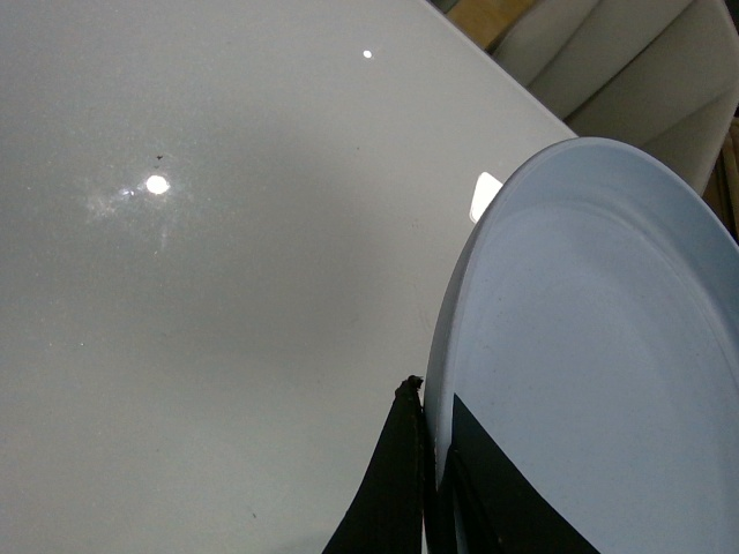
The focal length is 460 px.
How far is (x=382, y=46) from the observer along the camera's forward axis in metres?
0.499

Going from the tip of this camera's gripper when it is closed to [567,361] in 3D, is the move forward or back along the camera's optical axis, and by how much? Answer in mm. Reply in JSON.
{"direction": "forward", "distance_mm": 45}

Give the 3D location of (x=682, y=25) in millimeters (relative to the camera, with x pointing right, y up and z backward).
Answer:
(470, 386, -686)

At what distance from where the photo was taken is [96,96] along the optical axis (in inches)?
12.50

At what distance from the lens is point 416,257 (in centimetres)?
43.2

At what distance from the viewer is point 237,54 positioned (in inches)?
15.41

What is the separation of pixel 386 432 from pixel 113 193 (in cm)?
29.4

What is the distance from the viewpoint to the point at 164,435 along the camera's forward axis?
0.281 metres

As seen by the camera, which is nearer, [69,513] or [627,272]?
[627,272]

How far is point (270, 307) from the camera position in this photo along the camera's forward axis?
33.7cm

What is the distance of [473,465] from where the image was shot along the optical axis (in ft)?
0.240

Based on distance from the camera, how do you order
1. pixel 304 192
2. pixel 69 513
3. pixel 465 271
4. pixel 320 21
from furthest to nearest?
pixel 320 21 → pixel 304 192 → pixel 69 513 → pixel 465 271

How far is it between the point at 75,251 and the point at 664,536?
325 mm

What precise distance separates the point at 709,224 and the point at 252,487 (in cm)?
28.9

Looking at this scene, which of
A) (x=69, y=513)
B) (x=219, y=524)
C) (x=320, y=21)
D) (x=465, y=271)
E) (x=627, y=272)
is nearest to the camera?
(x=465, y=271)

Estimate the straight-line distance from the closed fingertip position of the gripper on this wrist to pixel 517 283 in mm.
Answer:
58

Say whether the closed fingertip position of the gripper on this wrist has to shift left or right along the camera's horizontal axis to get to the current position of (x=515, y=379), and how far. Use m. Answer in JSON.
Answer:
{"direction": "right", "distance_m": 0.033}

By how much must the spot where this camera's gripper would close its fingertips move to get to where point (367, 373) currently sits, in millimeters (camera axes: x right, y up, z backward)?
(-10, -51, -266)

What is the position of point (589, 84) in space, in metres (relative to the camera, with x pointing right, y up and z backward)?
(0.360, 0.325, -0.748)

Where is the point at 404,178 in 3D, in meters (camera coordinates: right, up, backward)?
(0.035, 0.104, -0.456)

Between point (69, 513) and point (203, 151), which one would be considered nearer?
point (69, 513)

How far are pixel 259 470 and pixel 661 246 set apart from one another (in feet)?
0.871

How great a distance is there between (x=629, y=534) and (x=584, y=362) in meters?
0.053

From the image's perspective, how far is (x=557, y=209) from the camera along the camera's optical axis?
0.157 metres

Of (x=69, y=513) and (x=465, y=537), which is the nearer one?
(x=465, y=537)

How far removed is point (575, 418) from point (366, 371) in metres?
0.238

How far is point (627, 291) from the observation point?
17.6 centimetres
